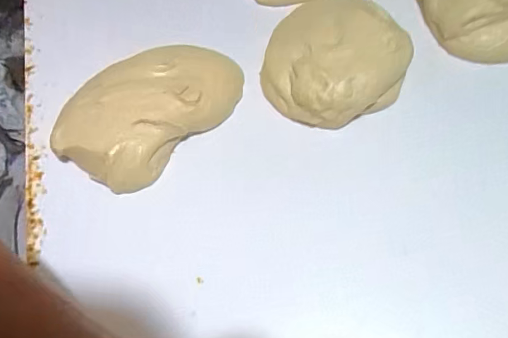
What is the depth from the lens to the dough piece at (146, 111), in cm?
59.9
